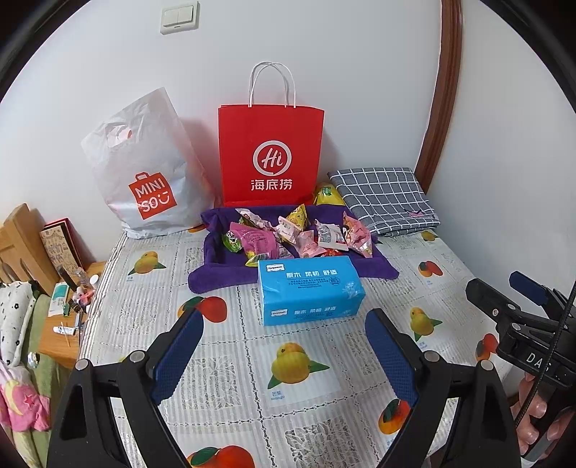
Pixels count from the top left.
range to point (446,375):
5.4 cm
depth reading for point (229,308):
34.3 cm
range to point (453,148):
53.2 cm
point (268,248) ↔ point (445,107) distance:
76.3 cm
